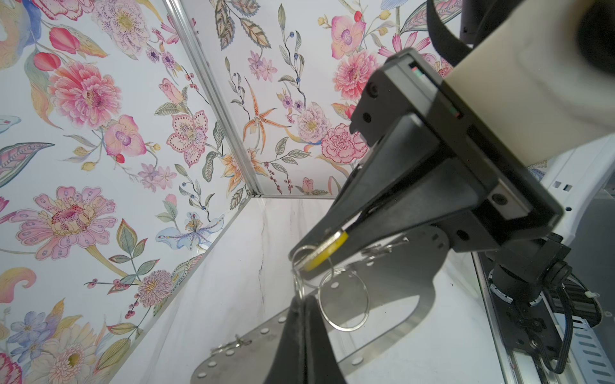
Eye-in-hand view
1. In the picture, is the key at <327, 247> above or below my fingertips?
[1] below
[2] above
2
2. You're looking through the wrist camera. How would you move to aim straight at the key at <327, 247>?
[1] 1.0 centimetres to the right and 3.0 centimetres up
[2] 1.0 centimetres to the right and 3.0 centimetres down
1
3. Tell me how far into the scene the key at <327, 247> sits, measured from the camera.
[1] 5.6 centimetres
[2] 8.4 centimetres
2
